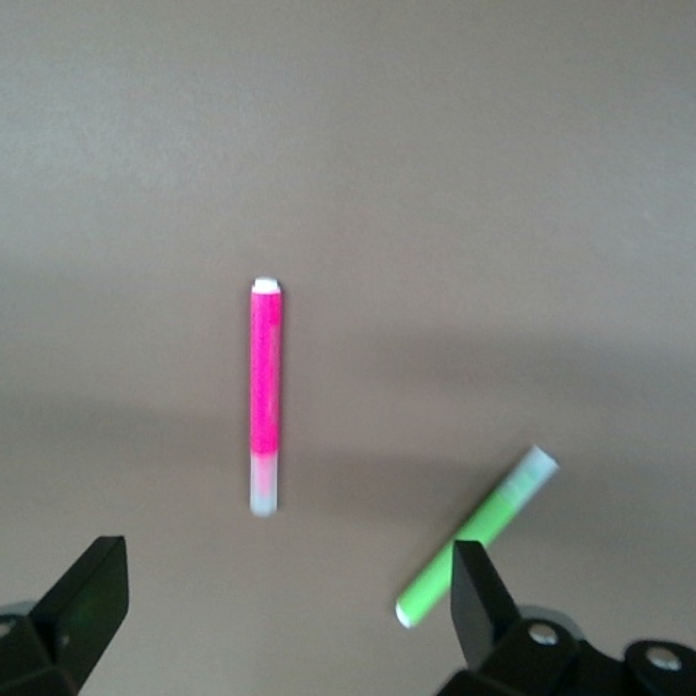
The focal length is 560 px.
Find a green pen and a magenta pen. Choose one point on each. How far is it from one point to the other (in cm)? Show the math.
Green pen: at (537, 467), depth ≈ 31.8 cm
Magenta pen: at (266, 290), depth ≈ 30.0 cm
Gap across the image ≈ 18.1 cm
Depth gap = 31.8 − 30.0 = 1.8 cm
Distance = √(gap across the image² + depth gap²) = √(18.1² + 1.8²) = 18.2 cm
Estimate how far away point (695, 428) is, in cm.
31.5
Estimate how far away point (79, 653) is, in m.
0.12
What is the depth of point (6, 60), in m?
0.28
